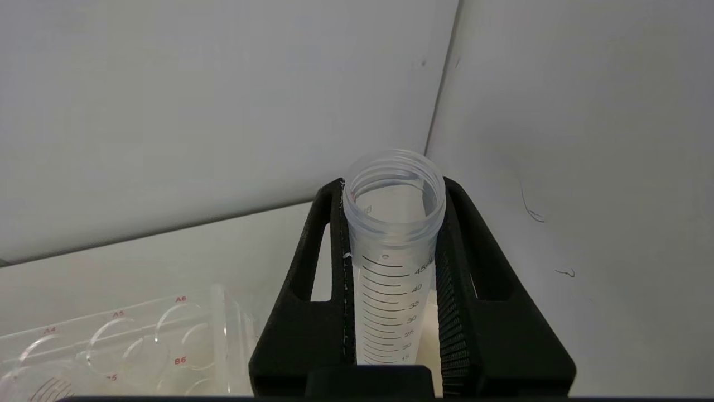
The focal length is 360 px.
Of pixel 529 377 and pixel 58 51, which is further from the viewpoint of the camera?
pixel 58 51

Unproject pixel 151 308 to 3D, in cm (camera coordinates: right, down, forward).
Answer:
(-16.5, 8.1, 28.6)

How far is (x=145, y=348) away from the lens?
0.265 meters

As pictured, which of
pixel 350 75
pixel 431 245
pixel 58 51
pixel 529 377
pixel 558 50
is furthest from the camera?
pixel 350 75

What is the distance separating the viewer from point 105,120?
237 millimetres

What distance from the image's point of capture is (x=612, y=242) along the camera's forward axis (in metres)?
0.171

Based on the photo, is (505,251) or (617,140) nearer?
(617,140)

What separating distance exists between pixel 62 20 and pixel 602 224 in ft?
0.954

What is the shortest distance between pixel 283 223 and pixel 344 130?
102 mm

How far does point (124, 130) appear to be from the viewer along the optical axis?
24.7 cm

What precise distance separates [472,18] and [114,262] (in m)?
0.338

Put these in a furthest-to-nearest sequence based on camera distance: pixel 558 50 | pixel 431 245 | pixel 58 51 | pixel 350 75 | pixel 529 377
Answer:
pixel 350 75
pixel 58 51
pixel 558 50
pixel 431 245
pixel 529 377

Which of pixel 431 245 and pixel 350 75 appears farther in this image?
pixel 350 75

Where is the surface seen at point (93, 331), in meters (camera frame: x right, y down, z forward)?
(-0.202, 0.095, 0.274)

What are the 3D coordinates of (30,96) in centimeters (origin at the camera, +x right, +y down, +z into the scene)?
(-19.4, -6.4, 21.2)

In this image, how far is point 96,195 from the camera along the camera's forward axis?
0.932 ft

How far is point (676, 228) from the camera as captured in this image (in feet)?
0.459

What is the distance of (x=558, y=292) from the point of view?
21.8cm

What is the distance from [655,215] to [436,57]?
0.183 meters

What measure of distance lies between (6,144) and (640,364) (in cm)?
38.2

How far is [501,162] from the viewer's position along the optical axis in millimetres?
244

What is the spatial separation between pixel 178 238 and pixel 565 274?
0.306 meters

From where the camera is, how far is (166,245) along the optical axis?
321 millimetres
